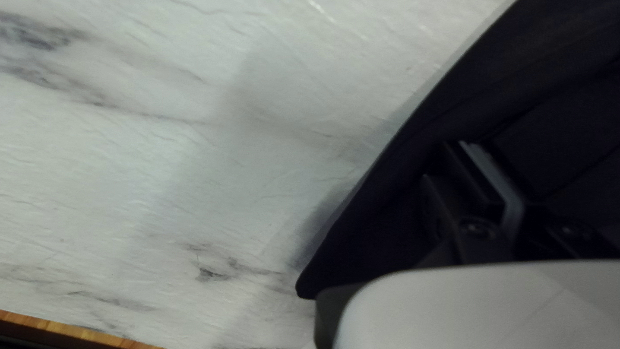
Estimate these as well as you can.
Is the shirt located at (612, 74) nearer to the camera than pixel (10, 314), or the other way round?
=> The shirt located at (612, 74).
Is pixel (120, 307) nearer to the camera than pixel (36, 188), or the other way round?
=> Pixel (36, 188).
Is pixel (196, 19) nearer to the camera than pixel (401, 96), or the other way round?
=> Pixel (196, 19).
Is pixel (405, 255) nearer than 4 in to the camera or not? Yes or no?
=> No.
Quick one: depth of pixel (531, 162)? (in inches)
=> Around 7.0 in.
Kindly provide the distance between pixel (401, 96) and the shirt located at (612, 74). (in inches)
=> Around 2.8 in.
